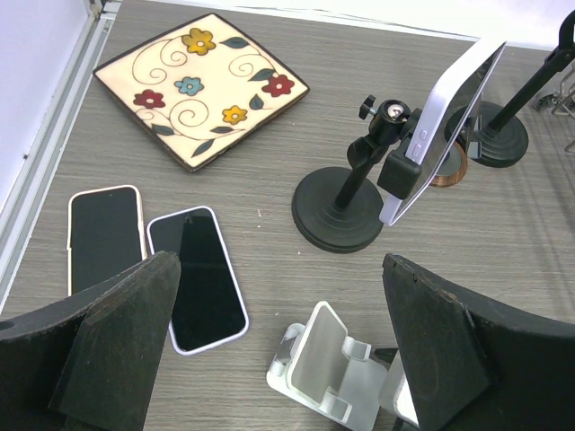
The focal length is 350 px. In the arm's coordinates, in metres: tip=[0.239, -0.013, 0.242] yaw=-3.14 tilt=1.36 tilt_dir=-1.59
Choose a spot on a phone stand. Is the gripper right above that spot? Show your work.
Phone stand: pixel (322, 368)
Spot straight below the gripper: (259, 341)
Error right in the picture ≈ 0.045 m
Error up in the picture ≈ -0.032 m
Picture right, in the arm's axes = (cos(yaw), sin(yaw)) = (cos(-3.14), sin(-3.14)) = (-1.000, -0.002)
Picture up, in the arm's axes = (-sin(yaw), cos(yaw)) = (0.002, -1.000)
Move = error right × picture right + error up × picture up = 0.045 × (-1.000, -0.002) + (-0.032) × (0.002, -1.000) = (-0.045, 0.032) m
Target = tip + move = (0.239, -0.013) + (-0.045, 0.032) = (0.194, 0.019) m
Length of the move = √((-0.045)² + 0.032²) = 0.055 m
Lined up (within 0.02 m)? 0.055 ≥ 0.02, so no
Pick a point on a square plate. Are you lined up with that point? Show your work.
Square plate: pixel (199, 84)
Spot straight below the gripper: (259, 341)
Error right in the picture ≈ -0.094 m
Error up in the picture ≈ 0.328 m
Picture right, in the arm's axes = (cos(yaw), sin(yaw)) = (cos(-3.14), sin(-3.14)) = (-1.000, -0.002)
Picture up, in the arm's axes = (-sin(yaw), cos(yaw)) = (0.002, -1.000)
Move = error right × picture right + error up × picture up = -0.094 × (-1.000, -0.002) + 0.328 × (0.002, -1.000) = (0.095, -0.328) m
Target = tip + move = (0.239, -0.013) + (0.095, -0.328) = (0.334, -0.341) m
Length of the move = √(0.095² + (-0.328)²) = 0.341 m
Lined up (within 0.02 m)? 0.341 ≥ 0.02, so no
